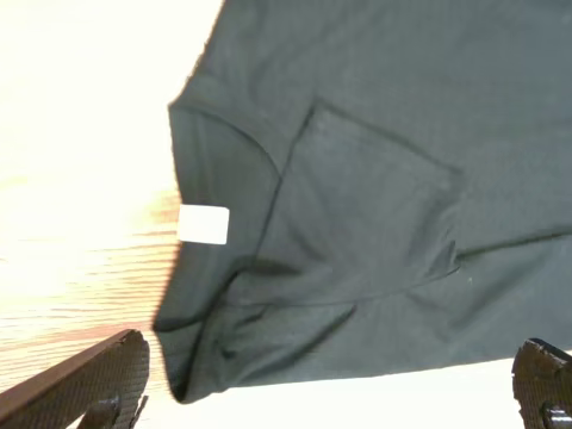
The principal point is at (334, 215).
[request] Tell me the x, y, z offset in centimetres from the gripper's fingertips to the white label, along camera axes x right, y down, z forward.
[reply] -10.0, -3.0, 20.6
